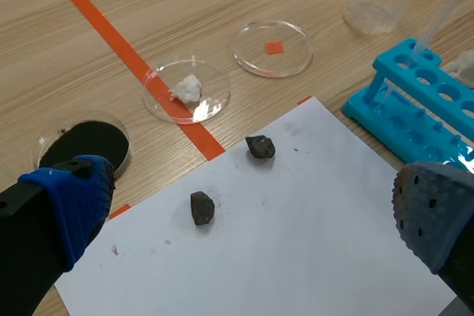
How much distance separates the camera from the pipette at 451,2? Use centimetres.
26.4 centimetres from the camera.

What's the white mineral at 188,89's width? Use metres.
About 0.027 metres, judging by the image.

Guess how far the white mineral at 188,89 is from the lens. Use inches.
Looks like 14.5 inches.

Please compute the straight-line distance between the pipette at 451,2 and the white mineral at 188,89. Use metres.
Approximately 0.229 metres.

